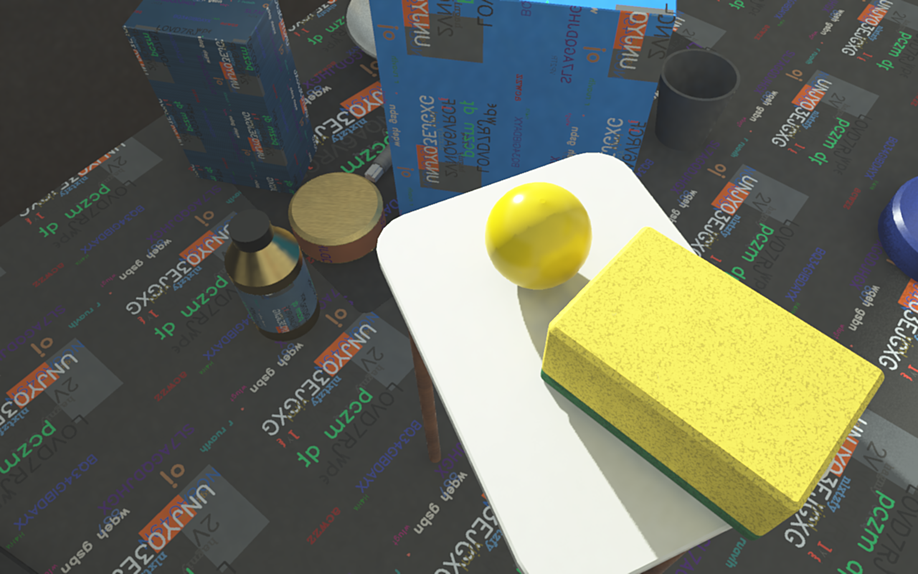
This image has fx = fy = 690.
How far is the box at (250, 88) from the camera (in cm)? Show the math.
Actual size ≈ 12.1 cm
Edges: (164, 111), (297, 76)
Size in the image = sqrt((297 - 164)^2 + (111 - 76)^2) = 138 px
Distance from the camera = focal length * actual size / size in the image = 690 * 12.1 / 138 = 60.5 cm
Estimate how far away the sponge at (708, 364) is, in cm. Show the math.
Actual size ≈ 6.9 cm
Edges: (647, 460), (755, 292)
Size in the image = sqrt((755 - 647)^2 + (460 - 292)^2) = 200 px
Distance from the camera = focal length * actual size / size in the image = 690 * 6.9 / 200 = 23.8 cm
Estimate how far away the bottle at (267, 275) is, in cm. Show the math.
Actual size ≈ 5.5 cm
Edges: (237, 291), (303, 258)
Size in the image = sqrt((303 - 237)^2 + (291 - 258)^2) = 74 px
Distance from the camera = focal length * actual size / size in the image = 690 * 5.5 / 74 = 51.3 cm
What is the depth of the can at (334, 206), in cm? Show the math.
Actual size ≈ 8.7 cm
Edges: (325, 174), (351, 261)
Size in the image = sqrt((351 - 325)^2 + (261 - 174)^2) = 91 px
Distance from the camera = focal length * actual size / size in the image = 690 * 8.7 / 91 = 66.0 cm
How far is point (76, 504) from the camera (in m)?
0.513
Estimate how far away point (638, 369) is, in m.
0.223
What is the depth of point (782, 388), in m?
0.219
